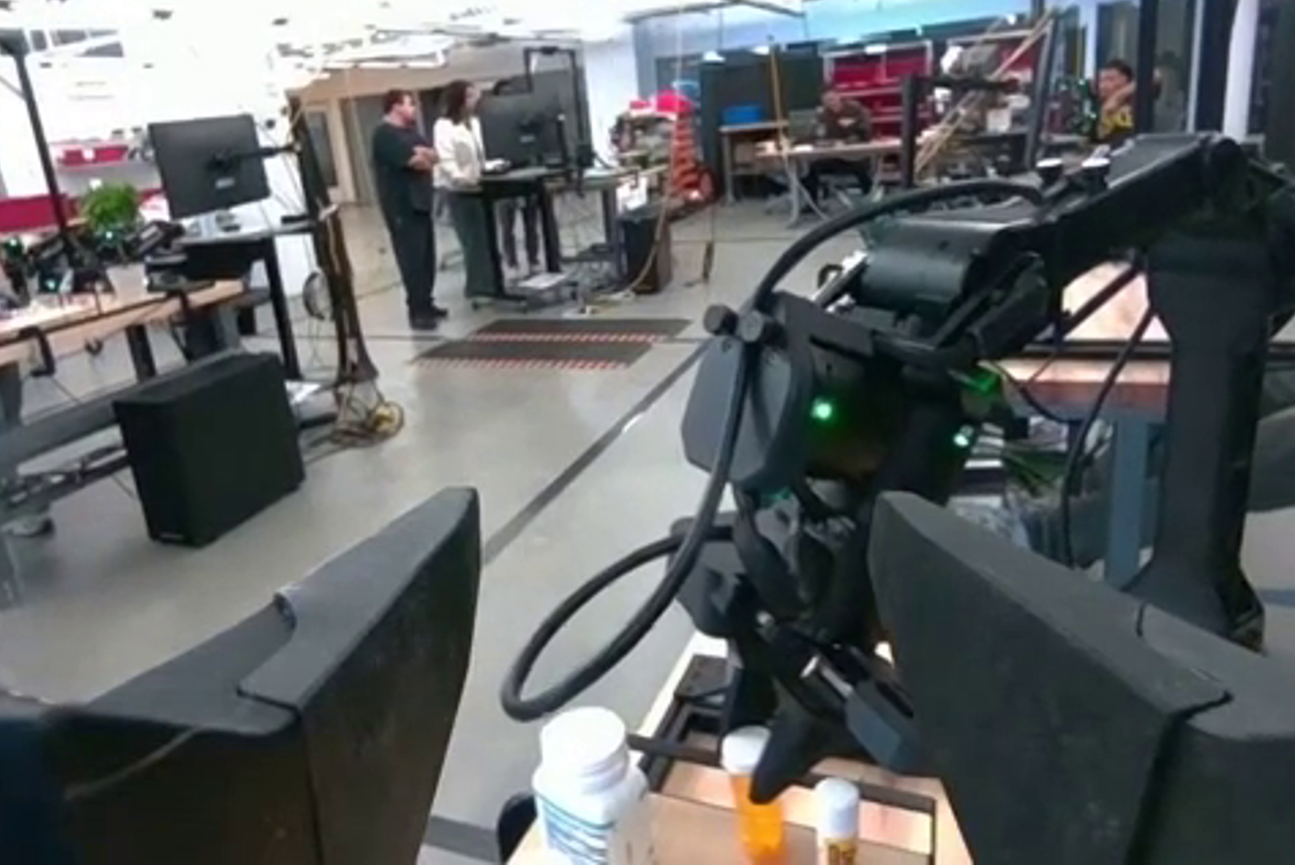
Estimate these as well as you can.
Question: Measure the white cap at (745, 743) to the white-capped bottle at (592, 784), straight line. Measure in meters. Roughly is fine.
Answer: 0.09m

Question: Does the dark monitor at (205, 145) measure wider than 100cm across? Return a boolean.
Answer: false

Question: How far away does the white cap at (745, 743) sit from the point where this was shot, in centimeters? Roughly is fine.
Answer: 44cm

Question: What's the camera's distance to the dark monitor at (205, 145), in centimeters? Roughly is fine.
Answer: 371cm

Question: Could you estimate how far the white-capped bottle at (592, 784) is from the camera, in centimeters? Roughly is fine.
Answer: 40cm

